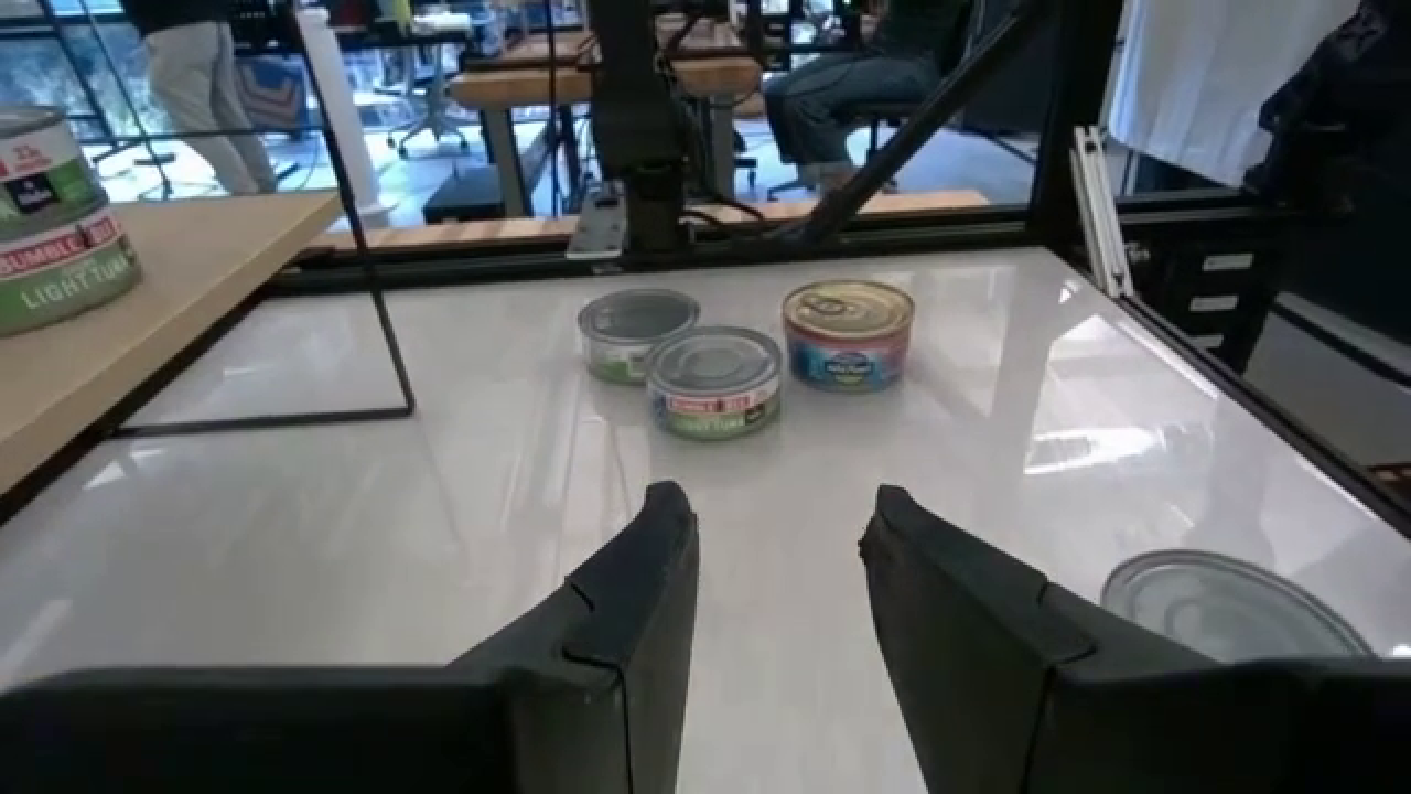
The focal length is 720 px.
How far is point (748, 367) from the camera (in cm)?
43.0
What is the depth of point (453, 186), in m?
2.265
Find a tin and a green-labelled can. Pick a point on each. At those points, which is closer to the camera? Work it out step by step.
Tin: at (845, 316), depth ≈ 46.2 cm
Green-labelled can: at (71, 263), depth ≈ 25.6 cm
Depths: 25.6 < 46.2
Closer: green-labelled can
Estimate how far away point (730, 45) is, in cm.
193.6
